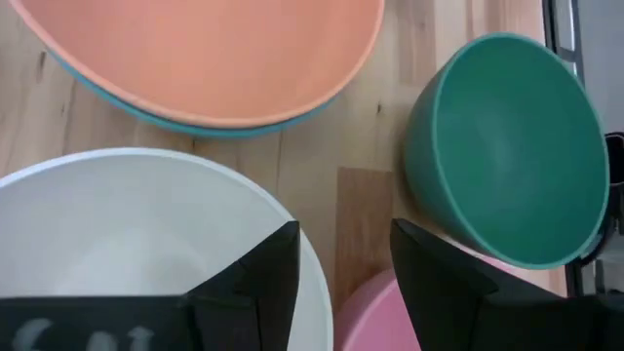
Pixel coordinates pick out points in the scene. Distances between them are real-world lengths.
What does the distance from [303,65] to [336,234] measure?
0.371ft

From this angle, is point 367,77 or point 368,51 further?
point 367,77

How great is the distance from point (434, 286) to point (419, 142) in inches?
5.02

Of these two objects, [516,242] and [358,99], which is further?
[358,99]

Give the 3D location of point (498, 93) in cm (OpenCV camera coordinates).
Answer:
(14.3, -6.7, 24.4)

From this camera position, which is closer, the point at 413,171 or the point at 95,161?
the point at 95,161

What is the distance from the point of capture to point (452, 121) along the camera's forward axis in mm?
250

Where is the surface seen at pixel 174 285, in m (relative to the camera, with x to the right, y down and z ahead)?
(-0.077, 0.058, 0.171)

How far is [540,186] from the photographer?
0.238m

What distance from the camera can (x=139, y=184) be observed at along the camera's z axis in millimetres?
140

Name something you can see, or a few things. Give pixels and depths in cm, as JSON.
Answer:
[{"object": "cyan-blue bowl", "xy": [216, 132], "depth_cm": 12.6}, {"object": "white bowl", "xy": [127, 243], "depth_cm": 16.0}]

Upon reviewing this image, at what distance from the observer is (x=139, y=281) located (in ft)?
0.541

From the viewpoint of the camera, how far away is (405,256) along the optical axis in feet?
0.300

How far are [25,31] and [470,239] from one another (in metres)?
0.273

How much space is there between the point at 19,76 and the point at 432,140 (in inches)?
9.02

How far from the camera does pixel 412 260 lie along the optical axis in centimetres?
8.6

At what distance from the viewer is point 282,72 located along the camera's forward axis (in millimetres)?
178

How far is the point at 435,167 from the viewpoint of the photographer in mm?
172
